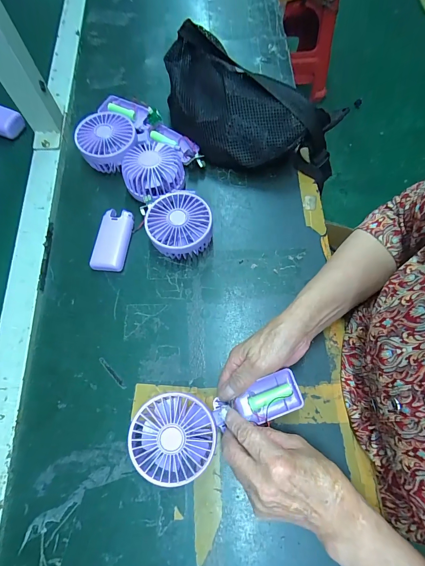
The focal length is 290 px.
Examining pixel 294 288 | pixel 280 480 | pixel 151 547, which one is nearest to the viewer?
pixel 280 480

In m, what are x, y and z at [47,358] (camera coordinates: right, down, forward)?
(-0.202, 0.094, 0.361)

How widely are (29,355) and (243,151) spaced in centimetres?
39.6

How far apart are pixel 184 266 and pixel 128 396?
7.17 inches

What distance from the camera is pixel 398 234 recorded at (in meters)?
0.32

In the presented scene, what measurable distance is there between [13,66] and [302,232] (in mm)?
443

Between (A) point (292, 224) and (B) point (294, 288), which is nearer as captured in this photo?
(B) point (294, 288)

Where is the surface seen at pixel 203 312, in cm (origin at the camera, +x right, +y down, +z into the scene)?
(-1.1, 4.1, 37.7)

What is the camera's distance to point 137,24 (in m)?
0.64

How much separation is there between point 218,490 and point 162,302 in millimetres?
230

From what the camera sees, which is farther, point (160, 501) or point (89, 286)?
point (89, 286)

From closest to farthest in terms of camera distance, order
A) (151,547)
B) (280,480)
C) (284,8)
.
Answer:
1. (280,480)
2. (151,547)
3. (284,8)

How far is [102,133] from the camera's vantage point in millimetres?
462

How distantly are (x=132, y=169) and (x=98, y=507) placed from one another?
1.373 ft

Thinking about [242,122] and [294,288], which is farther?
[242,122]

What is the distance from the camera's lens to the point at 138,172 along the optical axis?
16.86 inches

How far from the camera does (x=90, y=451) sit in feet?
1.03

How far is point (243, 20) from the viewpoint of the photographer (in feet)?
2.13

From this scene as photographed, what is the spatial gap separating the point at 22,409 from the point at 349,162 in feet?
5.71

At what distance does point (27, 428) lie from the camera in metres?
0.33

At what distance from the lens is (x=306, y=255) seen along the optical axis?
404 millimetres

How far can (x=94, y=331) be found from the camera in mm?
378

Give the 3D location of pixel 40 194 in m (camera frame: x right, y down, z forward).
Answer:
(-0.254, -0.127, 0.463)
